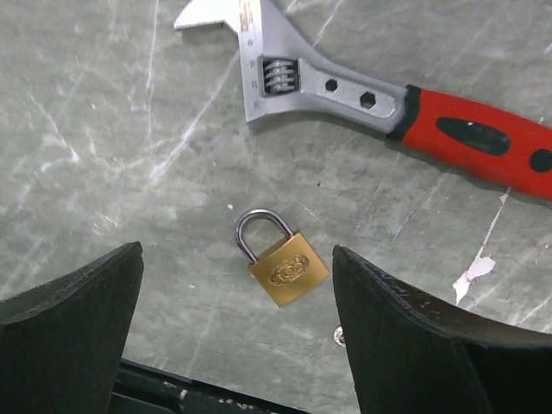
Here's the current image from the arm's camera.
Estimate how far the point at [291, 302] lies from the point at [295, 280] in the physical scene.
Answer: 23 millimetres.
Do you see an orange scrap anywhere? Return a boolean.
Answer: False
What is the distance between the camera and the point at [279, 78]?
Answer: 192 millimetres.
Checking: how far is the brass padlock from my camera right now?
Answer: 213 millimetres.
At which pixel can you see a red-handled adjustable wrench, and how far away, in mm?
Answer: [421, 112], 195 millimetres
